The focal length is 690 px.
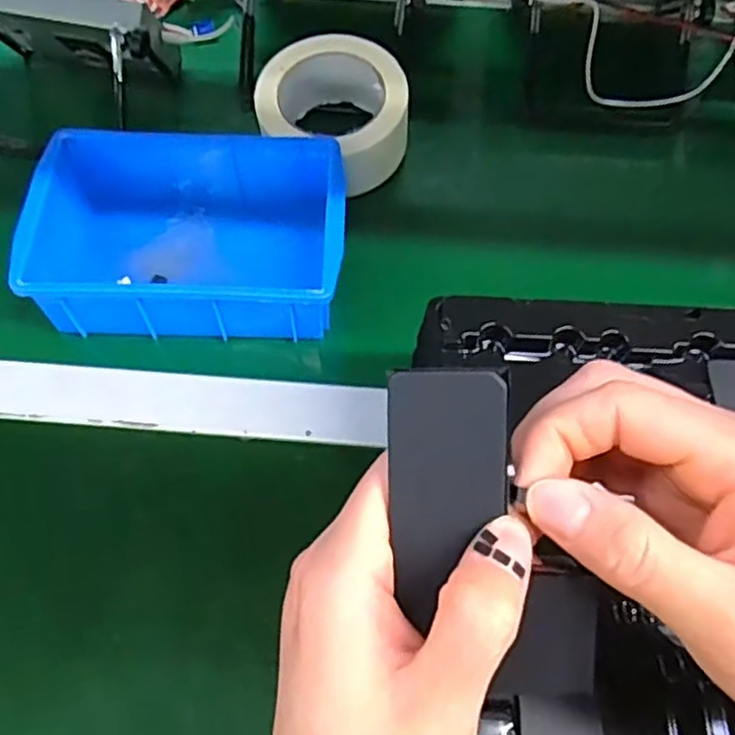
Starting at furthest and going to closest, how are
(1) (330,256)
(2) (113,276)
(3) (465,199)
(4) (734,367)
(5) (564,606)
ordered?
(3) (465,199)
(2) (113,276)
(1) (330,256)
(4) (734,367)
(5) (564,606)

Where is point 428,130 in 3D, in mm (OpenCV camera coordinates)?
(52, -200, 584)

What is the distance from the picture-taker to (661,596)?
0.571ft

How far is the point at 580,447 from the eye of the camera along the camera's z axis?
19.2 centimetres

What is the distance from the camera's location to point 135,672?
39.7 centimetres

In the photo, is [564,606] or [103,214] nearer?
[564,606]

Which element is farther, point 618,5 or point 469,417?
point 618,5

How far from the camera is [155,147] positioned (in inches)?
19.31

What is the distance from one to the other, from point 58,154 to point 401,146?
24.8 centimetres

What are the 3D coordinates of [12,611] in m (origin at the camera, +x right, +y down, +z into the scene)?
(-0.206, 0.141, 0.399)

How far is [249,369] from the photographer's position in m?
0.515

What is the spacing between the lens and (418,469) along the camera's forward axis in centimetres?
19.2

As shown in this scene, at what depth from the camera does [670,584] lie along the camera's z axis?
17.3 cm

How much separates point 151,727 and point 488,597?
0.981 ft

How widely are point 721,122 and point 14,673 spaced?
27.23 inches

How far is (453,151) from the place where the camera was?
57.5 cm

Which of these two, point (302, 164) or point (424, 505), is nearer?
point (424, 505)

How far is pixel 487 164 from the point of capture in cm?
57.2

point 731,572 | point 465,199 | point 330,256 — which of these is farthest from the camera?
point 465,199

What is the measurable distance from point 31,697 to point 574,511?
1.131ft

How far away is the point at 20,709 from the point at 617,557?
0.355 m

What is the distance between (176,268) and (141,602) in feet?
0.745

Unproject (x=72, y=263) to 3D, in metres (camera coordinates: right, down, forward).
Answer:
(-0.202, -0.071, 0.472)
